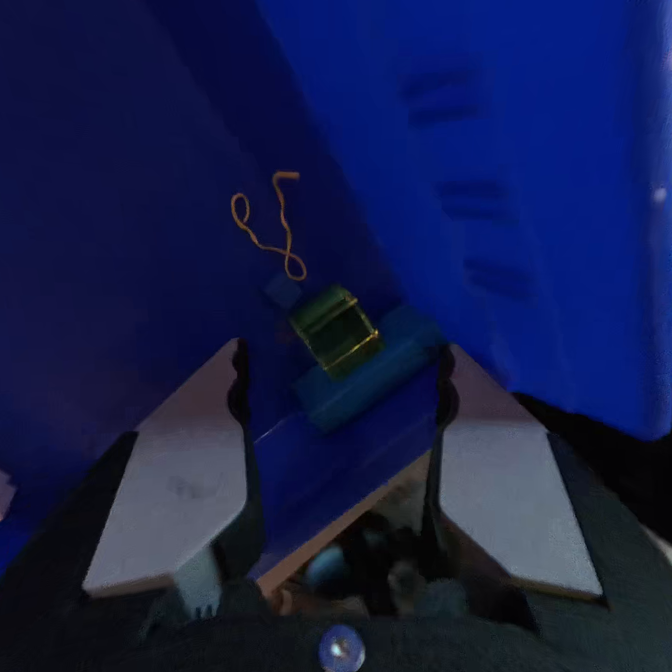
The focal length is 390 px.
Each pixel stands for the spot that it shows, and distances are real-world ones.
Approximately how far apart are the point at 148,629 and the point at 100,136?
125 mm

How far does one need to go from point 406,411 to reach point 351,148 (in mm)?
90

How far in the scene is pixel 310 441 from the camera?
0.157 meters

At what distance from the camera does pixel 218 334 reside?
15.0cm

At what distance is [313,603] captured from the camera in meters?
1.342

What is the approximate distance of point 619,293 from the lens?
3.07 inches

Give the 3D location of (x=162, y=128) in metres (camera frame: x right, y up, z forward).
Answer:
(-0.051, 0.059, 0.124)

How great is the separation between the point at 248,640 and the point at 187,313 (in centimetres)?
11.6

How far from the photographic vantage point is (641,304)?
7.5 cm

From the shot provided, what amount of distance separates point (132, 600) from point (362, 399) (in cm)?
10.3

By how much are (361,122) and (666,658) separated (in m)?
0.127

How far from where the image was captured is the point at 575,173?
0.070m

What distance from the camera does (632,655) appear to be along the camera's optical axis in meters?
0.047

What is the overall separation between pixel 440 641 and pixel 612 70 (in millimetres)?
80

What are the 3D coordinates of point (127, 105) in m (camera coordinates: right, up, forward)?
(-0.058, 0.063, 0.119)

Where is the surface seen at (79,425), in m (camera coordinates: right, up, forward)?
(-0.095, -0.035, 0.144)

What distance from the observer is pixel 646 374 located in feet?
0.278

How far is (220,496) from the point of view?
0.072 m
